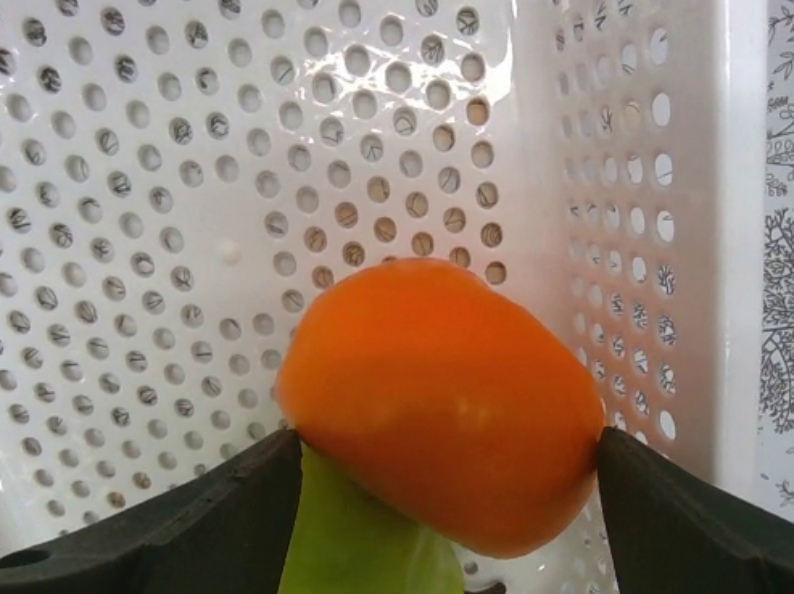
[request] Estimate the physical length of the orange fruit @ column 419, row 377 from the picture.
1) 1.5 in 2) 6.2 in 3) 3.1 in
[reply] 3
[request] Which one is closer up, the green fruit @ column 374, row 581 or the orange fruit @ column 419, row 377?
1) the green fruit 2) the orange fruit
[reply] 2
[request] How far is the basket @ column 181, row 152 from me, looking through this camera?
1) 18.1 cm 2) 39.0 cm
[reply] 1
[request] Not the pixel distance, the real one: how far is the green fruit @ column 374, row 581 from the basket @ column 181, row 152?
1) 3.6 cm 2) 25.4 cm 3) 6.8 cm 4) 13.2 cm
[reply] 4
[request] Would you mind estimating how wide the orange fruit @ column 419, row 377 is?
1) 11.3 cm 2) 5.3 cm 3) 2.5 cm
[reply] 2
